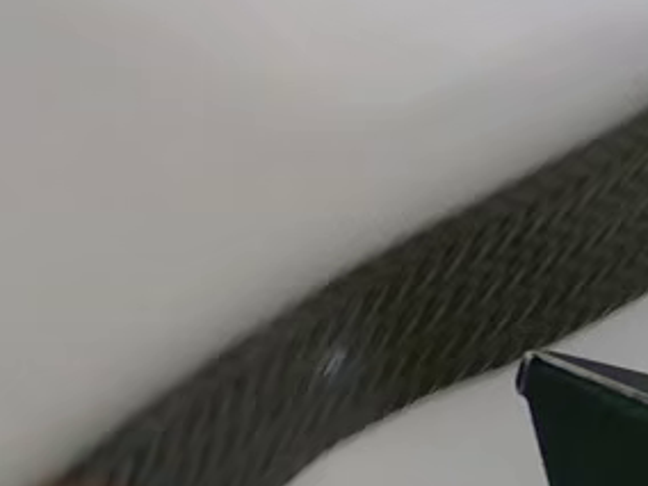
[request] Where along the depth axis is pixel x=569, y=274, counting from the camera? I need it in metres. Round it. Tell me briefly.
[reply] Its depth is about 0.16 m.
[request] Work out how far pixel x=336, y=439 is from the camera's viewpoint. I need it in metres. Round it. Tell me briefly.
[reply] Roughly 0.15 m.
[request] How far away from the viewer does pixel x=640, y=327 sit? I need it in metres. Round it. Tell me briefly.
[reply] Roughly 0.17 m from the viewpoint.
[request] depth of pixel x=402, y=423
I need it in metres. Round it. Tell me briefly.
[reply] It's 0.15 m away.
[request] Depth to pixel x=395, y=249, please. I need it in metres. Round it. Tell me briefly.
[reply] About 0.15 m.
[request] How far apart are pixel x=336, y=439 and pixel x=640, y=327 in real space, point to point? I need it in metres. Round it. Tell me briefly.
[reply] About 0.06 m.
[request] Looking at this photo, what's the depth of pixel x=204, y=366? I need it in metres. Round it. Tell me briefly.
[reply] Estimated at 0.14 m.
